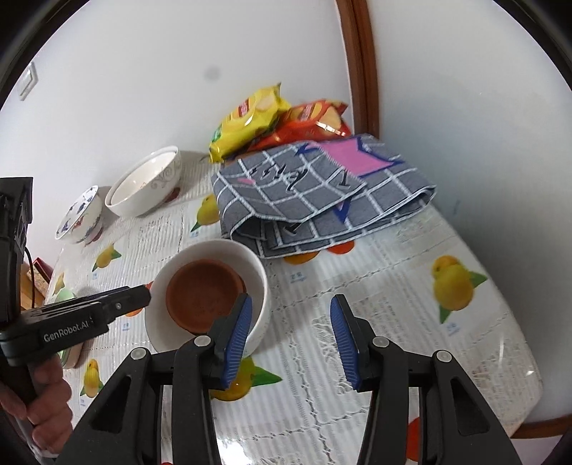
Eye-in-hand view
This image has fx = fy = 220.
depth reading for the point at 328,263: 23.6 cm
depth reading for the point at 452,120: 25.9 cm
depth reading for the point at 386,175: 25.3 cm
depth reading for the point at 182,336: 18.0 cm
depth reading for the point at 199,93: 37.8 cm
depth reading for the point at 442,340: 15.7 cm
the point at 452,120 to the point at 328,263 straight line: 33.6 cm
